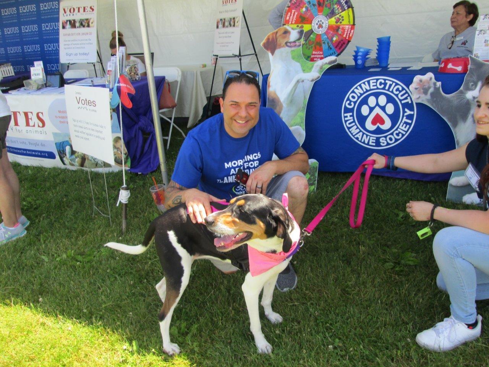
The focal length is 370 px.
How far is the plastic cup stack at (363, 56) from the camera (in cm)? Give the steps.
Opposite edges: (364, 47), (357, 68)
True size ≈ 24.3 cm
Size in pixels = √((364 - 357)² + (68 - 47)²) = 22 px
Depth = focal length · true size / size in pixels = 370 · 24.3 / 22 = 408.7 cm
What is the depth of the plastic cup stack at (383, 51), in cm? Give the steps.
Opposite edges: (384, 36), (382, 67)
True size ≈ 33.8 cm
Size in pixels = √((384 - 382)² + (67 - 36)²) = 31 px
Depth = focal length · true size / size in pixels = 370 · 33.8 / 31 = 403.4 cm
